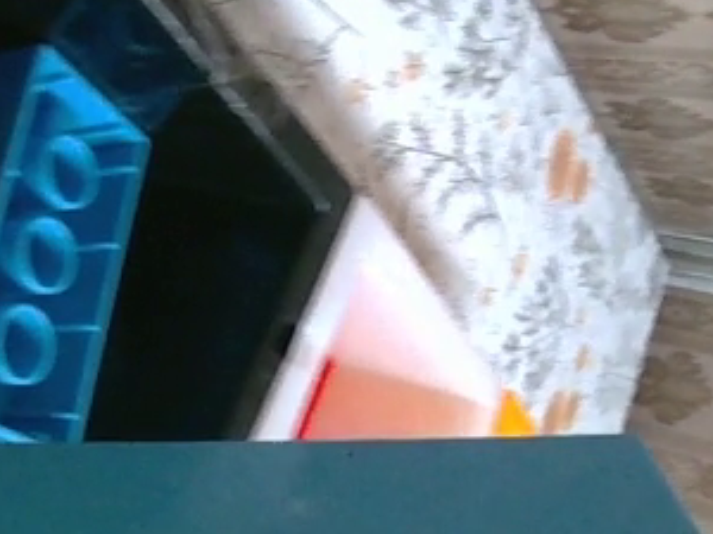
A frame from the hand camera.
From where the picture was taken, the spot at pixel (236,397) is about 17 centimeters away.
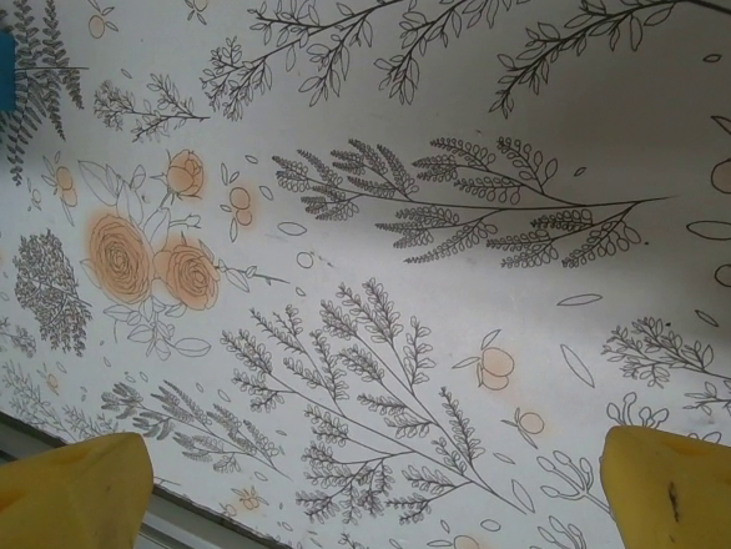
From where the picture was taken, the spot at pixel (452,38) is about 12 centimeters away.
